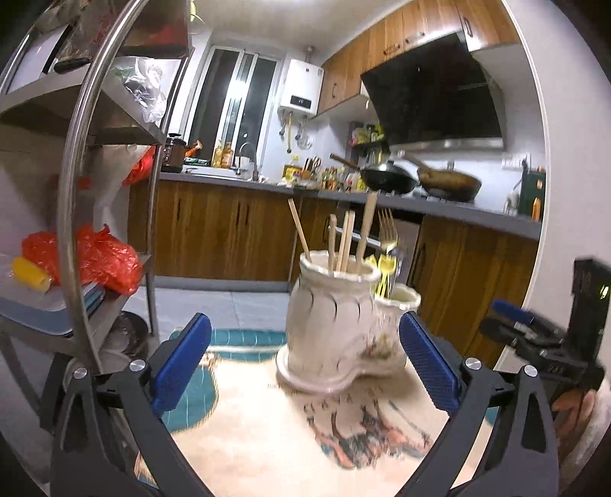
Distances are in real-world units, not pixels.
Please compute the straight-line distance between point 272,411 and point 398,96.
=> 1595 millimeters
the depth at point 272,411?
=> 201 millimeters
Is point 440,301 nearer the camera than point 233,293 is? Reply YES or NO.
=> YES
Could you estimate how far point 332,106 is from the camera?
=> 1667 millimeters
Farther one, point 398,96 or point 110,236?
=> point 398,96
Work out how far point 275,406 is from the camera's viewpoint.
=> 210 millimeters
